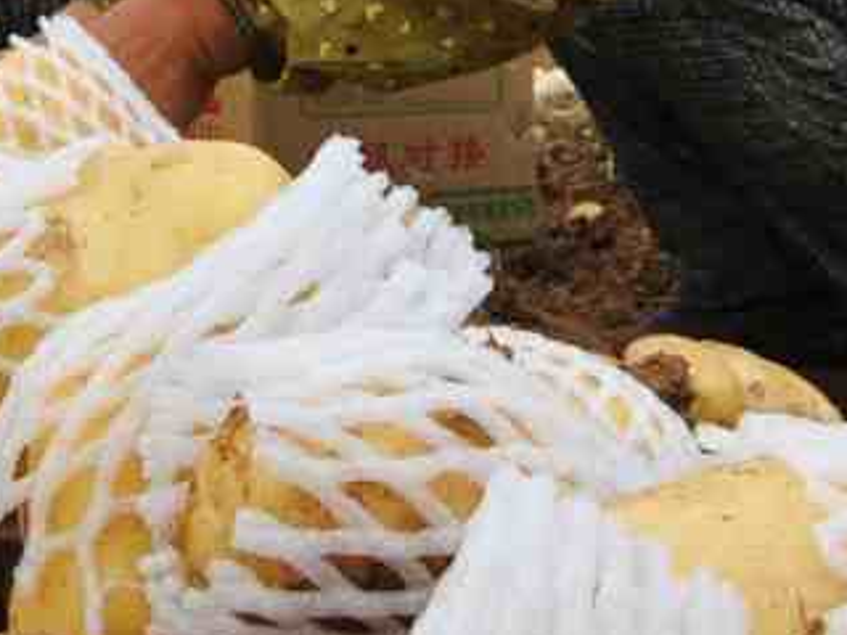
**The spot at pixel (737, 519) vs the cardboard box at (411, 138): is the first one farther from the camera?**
No

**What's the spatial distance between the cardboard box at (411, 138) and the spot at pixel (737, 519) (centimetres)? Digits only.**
126.9

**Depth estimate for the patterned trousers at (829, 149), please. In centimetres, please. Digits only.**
162.4

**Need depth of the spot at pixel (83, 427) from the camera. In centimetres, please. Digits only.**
98.9

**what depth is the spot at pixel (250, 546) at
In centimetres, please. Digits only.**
87.9

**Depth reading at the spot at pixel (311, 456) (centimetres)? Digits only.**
88.5

